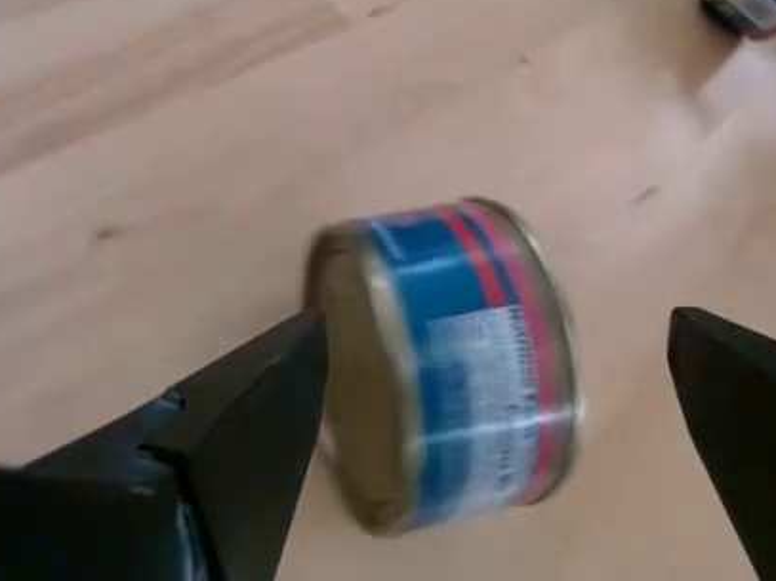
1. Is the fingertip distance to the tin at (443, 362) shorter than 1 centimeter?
no
